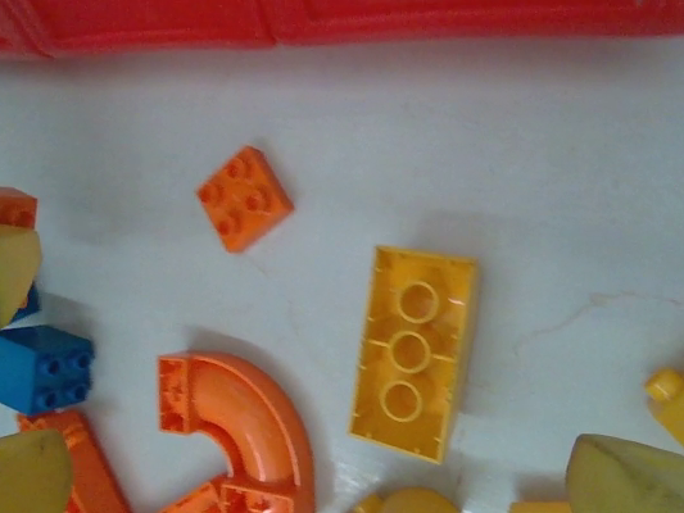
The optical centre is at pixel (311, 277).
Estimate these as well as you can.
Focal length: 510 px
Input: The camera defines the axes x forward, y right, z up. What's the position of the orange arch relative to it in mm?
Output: (203, -38, -47)
